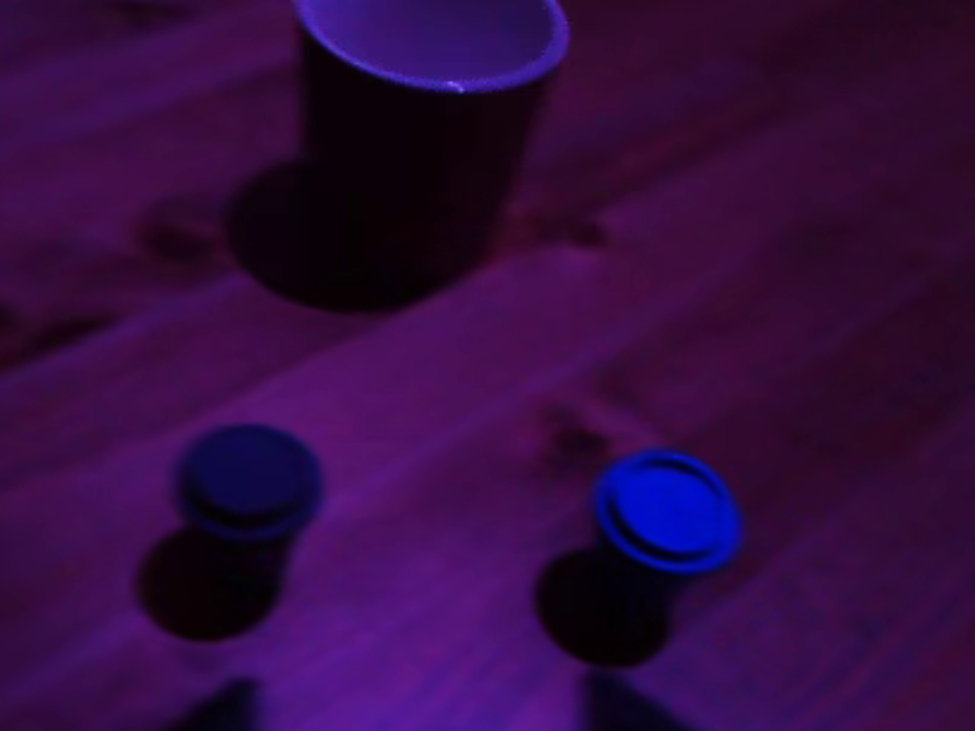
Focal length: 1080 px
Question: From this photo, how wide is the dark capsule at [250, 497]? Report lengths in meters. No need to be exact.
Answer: Maybe 0.03m.

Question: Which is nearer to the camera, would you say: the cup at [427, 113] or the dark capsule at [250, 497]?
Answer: Should be the dark capsule.

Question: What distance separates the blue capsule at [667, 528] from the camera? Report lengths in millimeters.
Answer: Looks like 271mm.

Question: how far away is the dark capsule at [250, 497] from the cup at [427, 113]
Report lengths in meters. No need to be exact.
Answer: That's roughly 0.13m.

